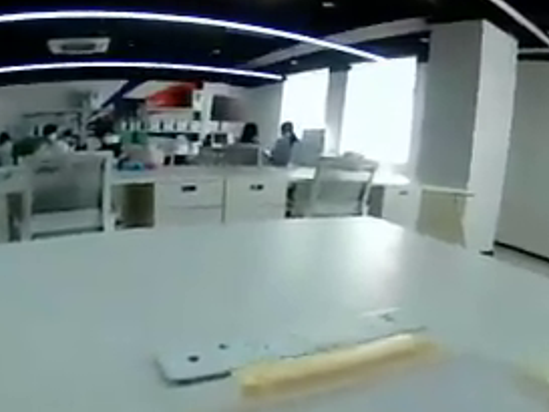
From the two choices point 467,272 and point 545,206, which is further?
point 545,206

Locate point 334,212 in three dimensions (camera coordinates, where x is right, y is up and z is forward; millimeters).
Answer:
(398, -37, 2814)

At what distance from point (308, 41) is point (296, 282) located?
6.177 m

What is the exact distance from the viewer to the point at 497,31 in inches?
161.19

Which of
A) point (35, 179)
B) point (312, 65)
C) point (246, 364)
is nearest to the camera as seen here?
point (246, 364)

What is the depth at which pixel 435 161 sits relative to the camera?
4.624 m

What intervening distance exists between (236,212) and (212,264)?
1869 mm

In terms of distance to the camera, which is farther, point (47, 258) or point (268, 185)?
point (268, 185)

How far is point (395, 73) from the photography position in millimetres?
6489

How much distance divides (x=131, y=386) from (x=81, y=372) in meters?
0.053

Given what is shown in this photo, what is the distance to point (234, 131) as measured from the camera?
19.830 ft

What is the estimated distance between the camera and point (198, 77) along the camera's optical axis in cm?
743.0

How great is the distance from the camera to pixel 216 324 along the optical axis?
421mm

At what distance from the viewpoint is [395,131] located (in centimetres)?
648.1

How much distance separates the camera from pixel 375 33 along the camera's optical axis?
574.0 centimetres

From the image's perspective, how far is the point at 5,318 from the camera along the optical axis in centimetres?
40.3

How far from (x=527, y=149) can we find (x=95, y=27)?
6329 millimetres

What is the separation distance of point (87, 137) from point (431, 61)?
20.067 feet

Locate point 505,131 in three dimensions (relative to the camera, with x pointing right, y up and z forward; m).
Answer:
(2.623, 0.998, 4.396)

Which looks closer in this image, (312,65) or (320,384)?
(320,384)

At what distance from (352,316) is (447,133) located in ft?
14.759

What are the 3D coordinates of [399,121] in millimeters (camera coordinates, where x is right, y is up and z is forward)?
(1901, 1388, 6417)

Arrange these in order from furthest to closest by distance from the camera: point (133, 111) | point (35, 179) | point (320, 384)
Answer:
point (133, 111) > point (35, 179) > point (320, 384)
